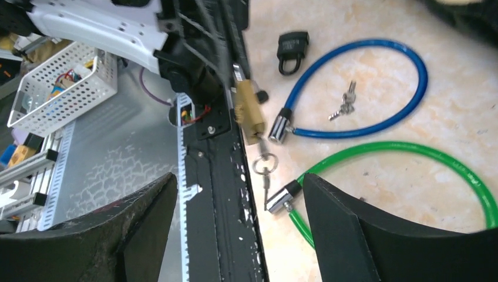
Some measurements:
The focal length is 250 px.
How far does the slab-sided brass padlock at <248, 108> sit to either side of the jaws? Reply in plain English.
3 millimeters right, roughly.

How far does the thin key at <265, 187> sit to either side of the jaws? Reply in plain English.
30 millimeters right, roughly.

